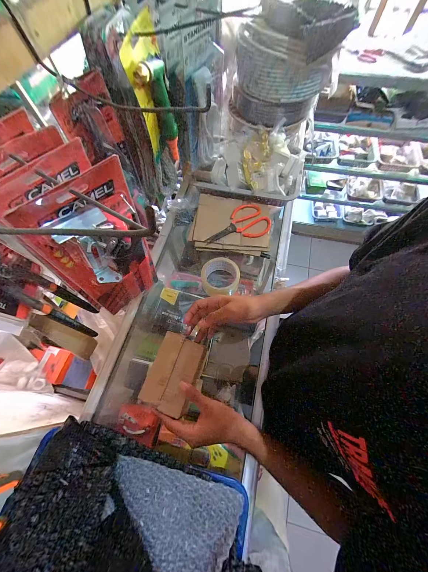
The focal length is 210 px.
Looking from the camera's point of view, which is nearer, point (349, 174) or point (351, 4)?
point (351, 4)

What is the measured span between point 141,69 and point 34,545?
0.644 meters

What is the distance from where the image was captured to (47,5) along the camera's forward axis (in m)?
0.254

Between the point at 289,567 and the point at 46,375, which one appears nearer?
the point at 46,375

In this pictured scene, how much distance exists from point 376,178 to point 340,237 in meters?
0.520

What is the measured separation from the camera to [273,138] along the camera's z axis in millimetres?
620

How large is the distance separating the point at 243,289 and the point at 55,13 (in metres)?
0.622

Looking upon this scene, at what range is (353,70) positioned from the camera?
876mm

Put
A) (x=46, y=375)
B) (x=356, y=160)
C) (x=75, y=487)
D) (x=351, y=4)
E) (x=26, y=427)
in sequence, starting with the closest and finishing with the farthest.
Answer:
(x=75, y=487), (x=26, y=427), (x=351, y=4), (x=46, y=375), (x=356, y=160)

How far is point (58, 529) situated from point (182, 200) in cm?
70.6

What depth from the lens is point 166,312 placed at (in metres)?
0.659

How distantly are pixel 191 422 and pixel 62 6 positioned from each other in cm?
58.3

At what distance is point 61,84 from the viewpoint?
0.272 meters

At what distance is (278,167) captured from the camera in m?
0.569

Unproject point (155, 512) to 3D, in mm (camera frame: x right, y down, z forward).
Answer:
(-83, 327, 291)

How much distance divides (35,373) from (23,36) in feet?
2.449

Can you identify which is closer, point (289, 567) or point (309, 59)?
point (309, 59)

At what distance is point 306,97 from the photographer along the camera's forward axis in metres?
0.596

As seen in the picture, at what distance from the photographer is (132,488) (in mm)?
303

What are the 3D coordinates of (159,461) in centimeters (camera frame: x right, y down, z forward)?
(-8.1, 26.8, 31.1)

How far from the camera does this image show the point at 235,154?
0.639 m

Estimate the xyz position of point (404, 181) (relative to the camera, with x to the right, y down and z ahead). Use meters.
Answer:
(1.214, -0.659, 1.333)

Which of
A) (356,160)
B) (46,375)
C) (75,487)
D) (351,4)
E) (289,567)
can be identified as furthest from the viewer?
(356,160)
